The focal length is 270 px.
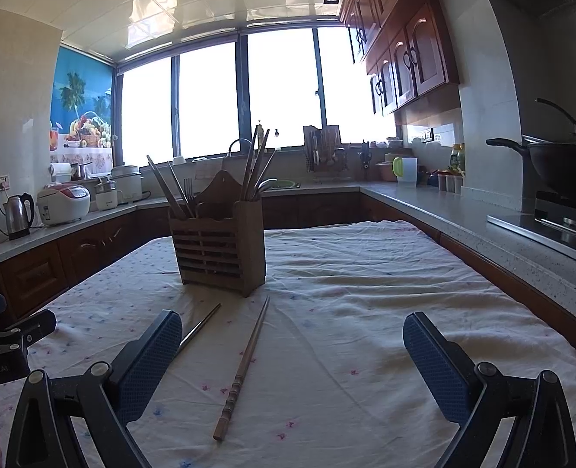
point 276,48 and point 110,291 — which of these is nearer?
point 110,291

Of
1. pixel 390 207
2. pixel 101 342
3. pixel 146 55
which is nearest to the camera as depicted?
pixel 101 342

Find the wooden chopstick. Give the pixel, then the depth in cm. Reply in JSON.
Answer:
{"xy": [244, 369], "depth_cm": 22.4}

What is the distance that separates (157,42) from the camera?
1.869 metres

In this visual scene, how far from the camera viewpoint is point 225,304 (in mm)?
361

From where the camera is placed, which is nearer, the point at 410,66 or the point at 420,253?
the point at 420,253

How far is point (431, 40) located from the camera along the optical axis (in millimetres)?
779

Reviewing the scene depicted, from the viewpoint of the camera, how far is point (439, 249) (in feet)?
1.614

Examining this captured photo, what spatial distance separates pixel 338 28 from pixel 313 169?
56.79 inches

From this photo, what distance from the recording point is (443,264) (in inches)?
16.39

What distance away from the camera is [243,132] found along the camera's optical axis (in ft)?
6.981

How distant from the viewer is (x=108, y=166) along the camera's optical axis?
81.13 inches

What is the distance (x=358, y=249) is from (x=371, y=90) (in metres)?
1.786

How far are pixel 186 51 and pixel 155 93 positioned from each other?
509 millimetres

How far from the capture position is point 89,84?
5.251 ft

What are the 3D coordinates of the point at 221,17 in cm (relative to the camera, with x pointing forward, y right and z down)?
(169.4, -58.8, -187.9)

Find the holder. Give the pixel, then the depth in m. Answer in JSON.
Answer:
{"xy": [221, 246], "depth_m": 0.382}

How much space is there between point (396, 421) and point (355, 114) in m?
2.267

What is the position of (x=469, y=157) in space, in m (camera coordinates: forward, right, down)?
(0.814, 0.689, -0.291)
